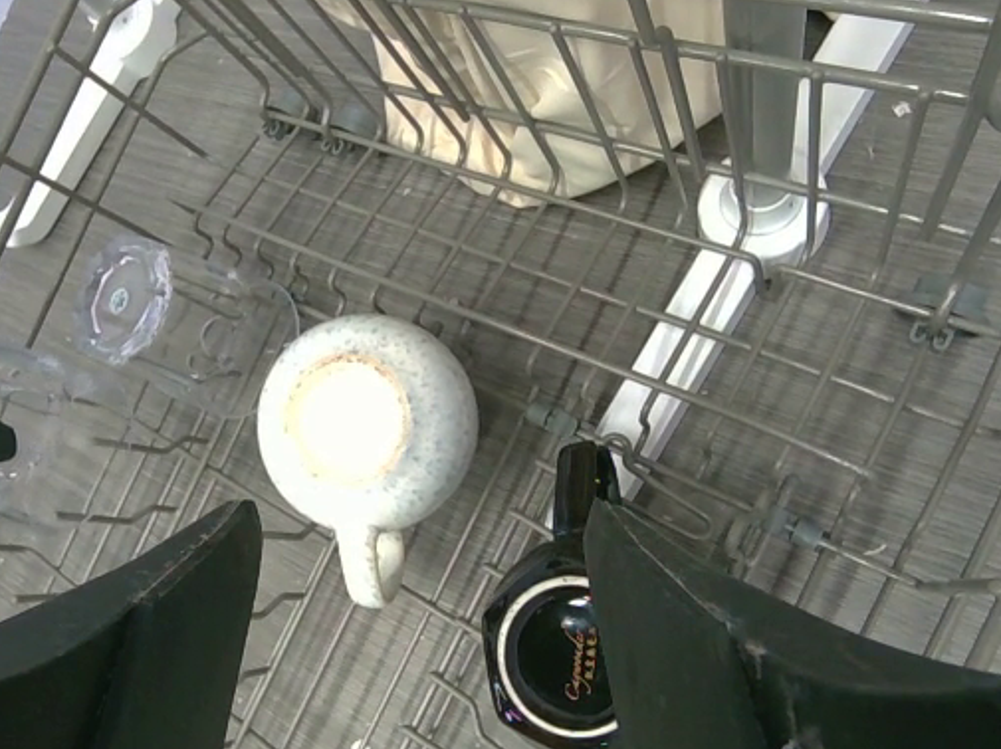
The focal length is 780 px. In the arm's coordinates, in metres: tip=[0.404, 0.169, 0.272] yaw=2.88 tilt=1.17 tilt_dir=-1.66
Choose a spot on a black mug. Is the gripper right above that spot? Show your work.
Black mug: at (559, 658)
Spot straight below the gripper: (549, 563)
Gap right in the image ≈ 0.002 m
Gap up in the image ≈ -0.027 m
Image right, in the arm's axes = (cos(yaw), sin(yaw)) = (cos(2.88), sin(2.88)) = (-0.966, 0.259)
Image up, in the arm's axes = (-sin(yaw), cos(yaw)) = (-0.259, -0.966)
Move = gap right × image right + gap up × image up = 0.002 × (-0.966, 0.259) + (-0.027) × (-0.259, -0.966) = (0.005, 0.027) m
New position = tip + move = (0.404, 0.169) + (0.005, 0.027) = (0.409, 0.196) m
Distance to move = √(0.005² + 0.027²) = 0.027 m
Lined up (within 0.02 m)? 0.027 ≥ 0.02, so no
